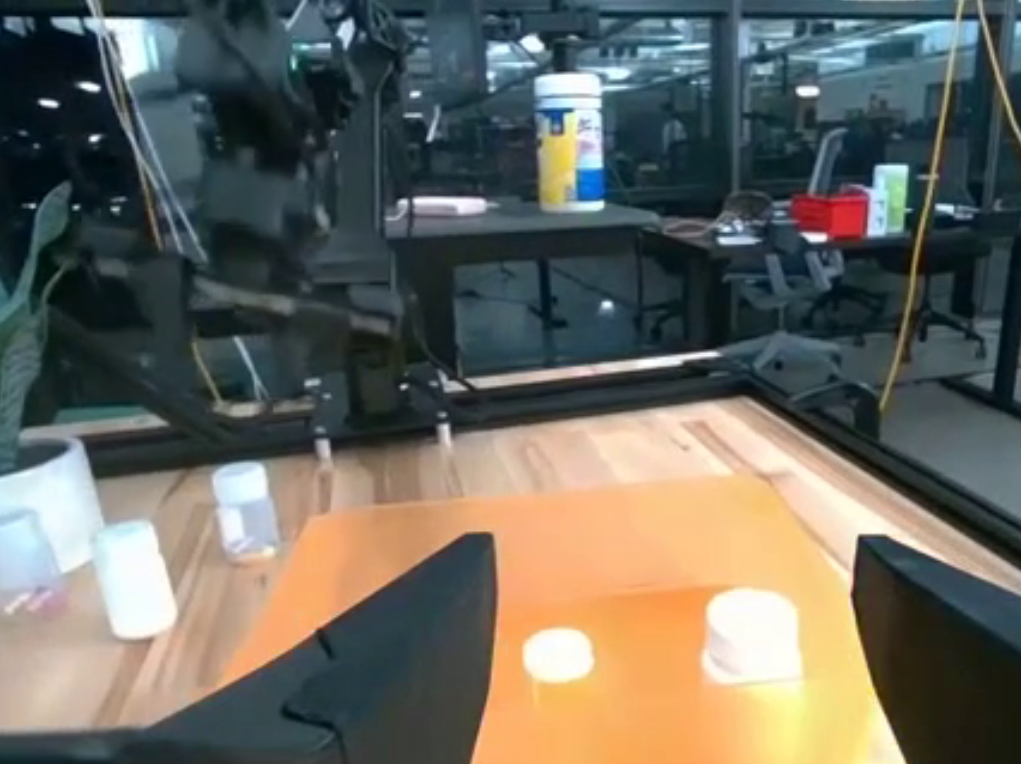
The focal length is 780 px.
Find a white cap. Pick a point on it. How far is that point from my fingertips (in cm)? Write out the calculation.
Where the fingertips would meet: pixel (687, 564), depth ≈ 10.9 cm
White cap: pixel (15, 556), depth ≈ 46.8 cm
Ahead = object depth - fingertip depth = 46.8 - 10.9 = 35.9 cm
Right of the fingertips ≈ -37.5 cm
Down from the fingertips ≈ 5.8 cm
Total distance = sqrt(ahead^2 + right^2 + down^2) = sqrt(35.9^2 + (-37.5)^2 + 5.8^2) = 52.2 cm
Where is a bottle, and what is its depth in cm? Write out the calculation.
Pixel: (128, 552)
Opposite edges: (120, 523), (148, 635)
Span in the image = sqrt((148 - 120)^2 + (635 - 523)^2) = 115 px
True span ≈ 6.6 cm
Depth = focal length * true span / span in the image = 780 * 6.6 / 115 = 44.8 cm
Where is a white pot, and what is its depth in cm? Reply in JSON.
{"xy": [49, 487], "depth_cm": 48.8}
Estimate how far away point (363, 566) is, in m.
0.427
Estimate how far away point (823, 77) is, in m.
3.794
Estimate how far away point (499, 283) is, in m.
3.654
